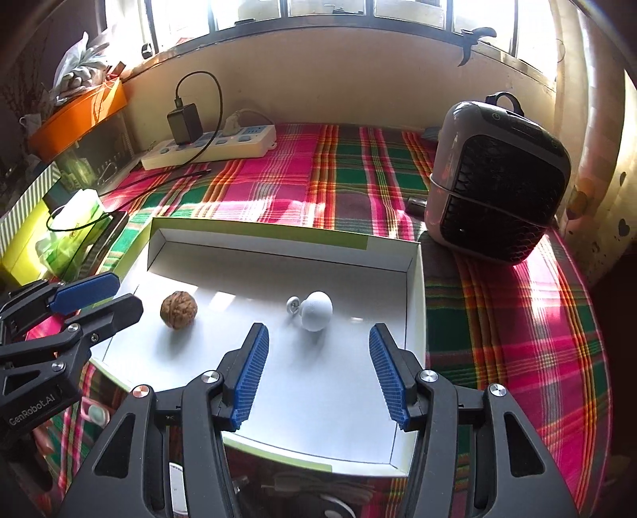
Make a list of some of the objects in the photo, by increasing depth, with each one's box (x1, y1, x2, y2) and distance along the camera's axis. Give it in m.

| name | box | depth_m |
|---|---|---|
| black portable heater | [425, 92, 571, 265] | 0.129 |
| white shallow box | [92, 218, 426, 477] | 0.134 |
| white ball | [300, 292, 333, 332] | 0.147 |
| brown walnut | [160, 291, 197, 330] | 0.151 |
| black power adapter | [167, 96, 203, 145] | 0.304 |
| white power strip | [141, 125, 276, 170] | 0.309 |

